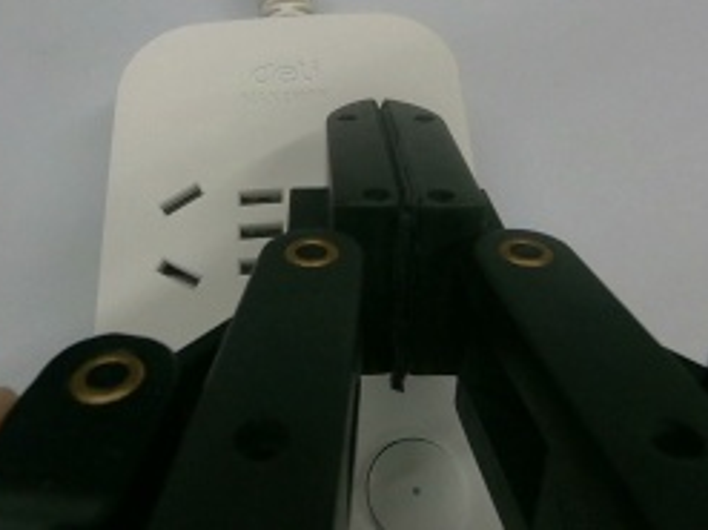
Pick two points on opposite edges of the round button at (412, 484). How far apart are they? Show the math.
Physical span ≈ 1.4 cm
Edges: (368, 484), (462, 484)
Apparent span = 462 − 368 = 94 px
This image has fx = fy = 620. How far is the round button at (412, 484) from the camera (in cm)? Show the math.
Depth = focal length × physical span ÷ apparent span = 620 × 1.4 ÷ 94 = 9.2 cm
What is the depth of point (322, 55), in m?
0.128
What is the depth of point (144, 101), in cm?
12.1
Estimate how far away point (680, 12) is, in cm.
16.9
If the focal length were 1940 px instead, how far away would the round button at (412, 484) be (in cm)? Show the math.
Depth = focal length × physical span ÷ apparent span = 1940 × 1.4 ÷ 94 = 28.9 cm
